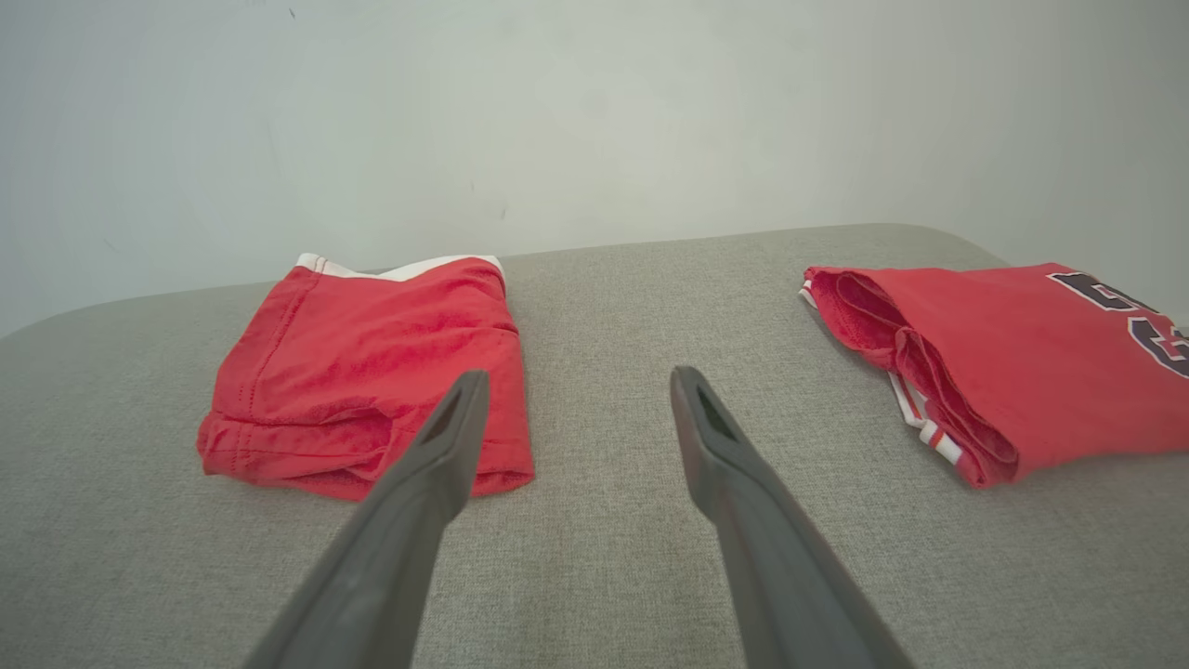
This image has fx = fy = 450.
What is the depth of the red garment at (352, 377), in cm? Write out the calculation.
Real size ≈ 15.1 cm
Edges: (217, 376), (522, 379)
Apparent size = √((522 - 217)² + (379 - 376)²) = 305 px
Distance = focal length · real size / apparent size = 450 · 15.1 / 305 = 22.3 cm
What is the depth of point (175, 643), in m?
0.177
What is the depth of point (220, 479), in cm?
23.4
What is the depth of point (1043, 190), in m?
0.592
